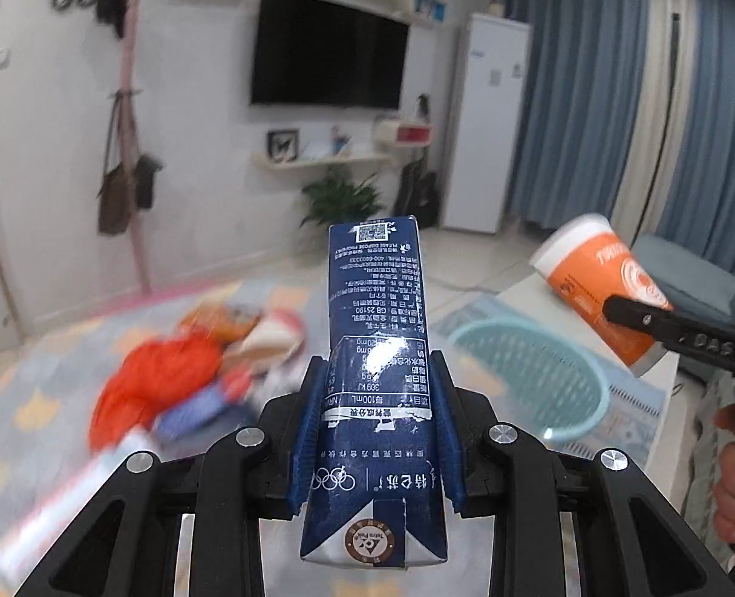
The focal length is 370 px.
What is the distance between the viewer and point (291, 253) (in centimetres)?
220.6

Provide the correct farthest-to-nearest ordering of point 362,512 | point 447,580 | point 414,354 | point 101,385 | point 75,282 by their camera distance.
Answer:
point 75,282 → point 101,385 → point 447,580 → point 414,354 → point 362,512

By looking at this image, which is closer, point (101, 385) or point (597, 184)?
point (101, 385)

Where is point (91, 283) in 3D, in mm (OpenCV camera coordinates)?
(-1317, -47, 1417)

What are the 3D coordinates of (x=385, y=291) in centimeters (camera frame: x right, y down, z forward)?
(0.6, -0.2, 12.1)

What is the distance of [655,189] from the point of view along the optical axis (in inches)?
77.92

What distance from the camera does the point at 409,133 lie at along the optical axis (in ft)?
7.453

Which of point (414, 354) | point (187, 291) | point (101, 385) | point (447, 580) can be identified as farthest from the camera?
point (187, 291)

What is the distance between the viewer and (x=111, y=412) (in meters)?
0.245

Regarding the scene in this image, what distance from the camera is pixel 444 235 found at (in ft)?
9.014

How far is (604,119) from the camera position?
209.3cm

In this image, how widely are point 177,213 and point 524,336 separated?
1.635 m

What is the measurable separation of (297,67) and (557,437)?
190.7 cm

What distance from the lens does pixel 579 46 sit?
1.960 meters

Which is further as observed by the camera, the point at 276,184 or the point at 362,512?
the point at 276,184

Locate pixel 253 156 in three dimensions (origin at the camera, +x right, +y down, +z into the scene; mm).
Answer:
(-599, -727, 1764)

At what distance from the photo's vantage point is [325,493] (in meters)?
0.085

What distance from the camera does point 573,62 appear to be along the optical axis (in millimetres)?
2092

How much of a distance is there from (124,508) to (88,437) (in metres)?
0.267

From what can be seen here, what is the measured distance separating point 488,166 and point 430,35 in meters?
1.081

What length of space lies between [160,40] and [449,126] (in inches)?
85.26

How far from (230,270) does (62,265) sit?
0.940 meters

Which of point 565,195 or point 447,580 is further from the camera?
point 565,195
